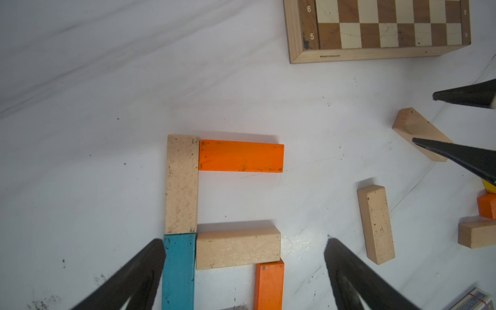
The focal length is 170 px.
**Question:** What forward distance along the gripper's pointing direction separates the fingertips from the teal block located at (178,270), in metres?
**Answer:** Roughly 0.038 metres

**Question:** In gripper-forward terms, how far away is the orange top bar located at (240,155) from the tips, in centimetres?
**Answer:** Roughly 9.5 centimetres

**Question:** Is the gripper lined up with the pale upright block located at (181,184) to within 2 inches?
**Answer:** No

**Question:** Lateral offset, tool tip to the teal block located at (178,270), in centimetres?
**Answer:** 6.4 centimetres left

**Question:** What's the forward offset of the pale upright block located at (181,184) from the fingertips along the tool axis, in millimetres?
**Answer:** Roughly 73 millimetres

